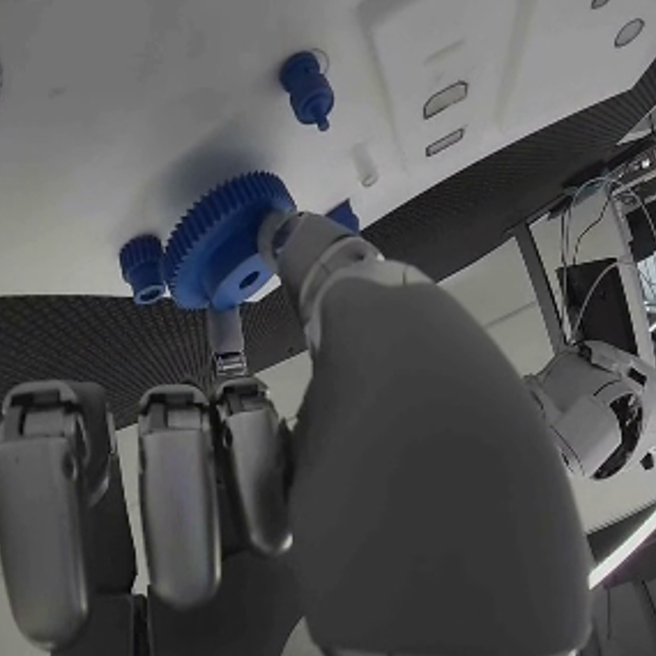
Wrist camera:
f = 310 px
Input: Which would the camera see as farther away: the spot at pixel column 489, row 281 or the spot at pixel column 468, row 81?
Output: The spot at pixel column 489, row 281 is more distant.
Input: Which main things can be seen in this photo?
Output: Robot hand, gears, white panel, dark mesh surface, cables
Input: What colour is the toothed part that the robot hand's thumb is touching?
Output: Blue
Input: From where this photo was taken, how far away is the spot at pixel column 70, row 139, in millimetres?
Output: Close to 67 mm.
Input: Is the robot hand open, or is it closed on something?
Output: It is closed on something, with the thumb and a finger pinching a gear.
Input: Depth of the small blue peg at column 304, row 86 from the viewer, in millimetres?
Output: About 91 mm.
